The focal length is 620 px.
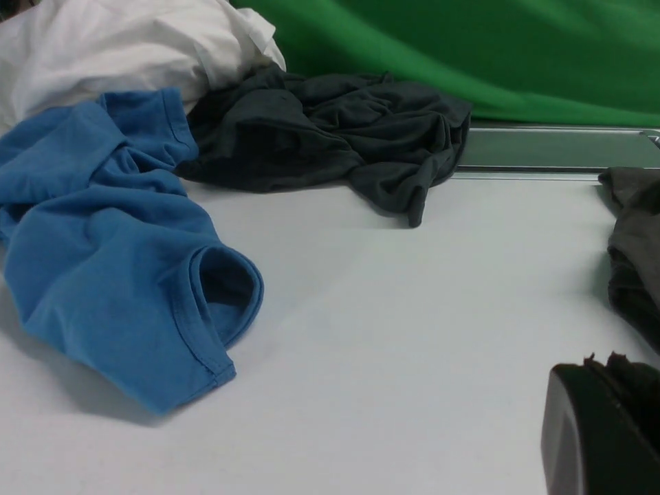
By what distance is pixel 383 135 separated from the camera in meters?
0.511

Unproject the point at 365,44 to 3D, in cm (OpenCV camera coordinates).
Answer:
(3.3, -19.1, 58.5)

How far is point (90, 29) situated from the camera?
49.0 cm

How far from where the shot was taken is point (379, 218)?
480 millimetres

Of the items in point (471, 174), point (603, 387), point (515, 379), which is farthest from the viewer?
point (471, 174)

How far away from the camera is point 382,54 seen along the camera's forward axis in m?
0.589

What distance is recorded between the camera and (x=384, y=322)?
383mm

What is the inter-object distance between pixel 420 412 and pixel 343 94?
1.078ft

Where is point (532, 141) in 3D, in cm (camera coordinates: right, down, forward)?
(19.7, -10.3, 59.7)

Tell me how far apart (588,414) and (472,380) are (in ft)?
0.840

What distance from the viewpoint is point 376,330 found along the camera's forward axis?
377 millimetres

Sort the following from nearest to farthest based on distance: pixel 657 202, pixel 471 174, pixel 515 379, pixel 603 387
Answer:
pixel 603 387 < pixel 515 379 < pixel 657 202 < pixel 471 174

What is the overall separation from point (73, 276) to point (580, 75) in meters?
0.500

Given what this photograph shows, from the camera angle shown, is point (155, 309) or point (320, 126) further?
point (320, 126)

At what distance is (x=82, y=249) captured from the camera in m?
0.376

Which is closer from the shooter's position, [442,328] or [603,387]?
[603,387]

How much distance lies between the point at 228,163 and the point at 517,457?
31.3cm

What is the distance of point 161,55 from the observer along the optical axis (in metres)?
0.492

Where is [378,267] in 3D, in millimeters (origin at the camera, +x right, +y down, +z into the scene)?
(34, 14, 429)

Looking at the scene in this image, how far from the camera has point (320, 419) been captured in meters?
0.320

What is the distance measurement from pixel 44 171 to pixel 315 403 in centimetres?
24.8

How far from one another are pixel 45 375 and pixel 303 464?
0.505 ft

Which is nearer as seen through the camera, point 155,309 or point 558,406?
point 558,406
